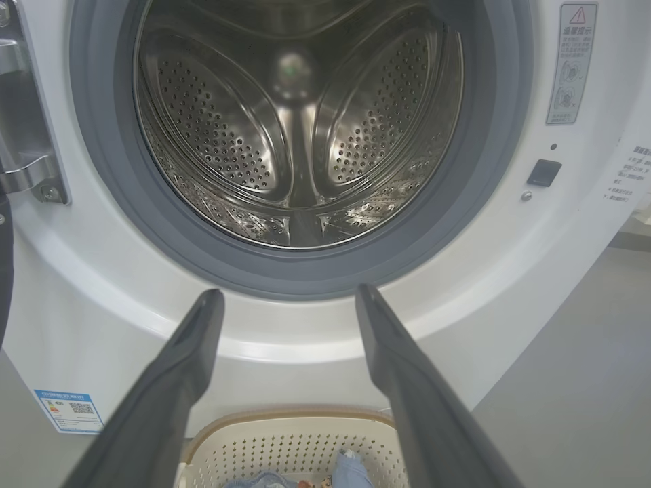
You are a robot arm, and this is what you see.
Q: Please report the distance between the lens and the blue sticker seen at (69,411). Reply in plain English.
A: The blue sticker seen at (69,411) is at a depth of 0.391 meters.
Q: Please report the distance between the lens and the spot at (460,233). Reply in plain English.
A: The spot at (460,233) is at a depth of 0.331 meters.
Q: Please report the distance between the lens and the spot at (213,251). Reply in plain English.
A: The spot at (213,251) is at a depth of 0.302 meters.
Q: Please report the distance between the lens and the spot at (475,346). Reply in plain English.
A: The spot at (475,346) is at a depth of 0.405 meters.
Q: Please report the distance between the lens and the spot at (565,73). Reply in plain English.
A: The spot at (565,73) is at a depth of 0.250 meters.
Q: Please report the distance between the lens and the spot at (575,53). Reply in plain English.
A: The spot at (575,53) is at a depth of 0.242 meters.
